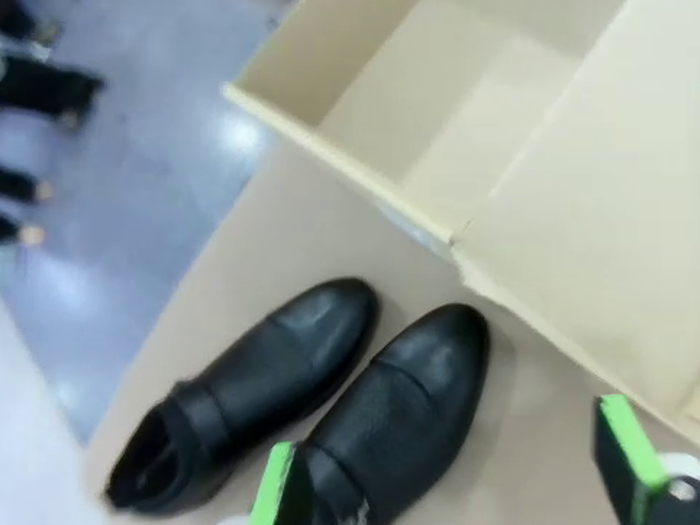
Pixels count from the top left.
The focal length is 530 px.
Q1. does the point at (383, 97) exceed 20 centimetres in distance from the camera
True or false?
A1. true

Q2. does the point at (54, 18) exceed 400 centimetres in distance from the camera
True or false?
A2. false

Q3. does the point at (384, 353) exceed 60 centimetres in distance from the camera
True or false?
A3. false

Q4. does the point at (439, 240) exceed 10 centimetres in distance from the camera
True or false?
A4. true

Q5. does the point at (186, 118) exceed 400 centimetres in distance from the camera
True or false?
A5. false

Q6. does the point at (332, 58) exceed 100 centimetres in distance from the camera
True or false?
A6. false

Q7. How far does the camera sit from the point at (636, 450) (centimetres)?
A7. approximately 9.9 centimetres

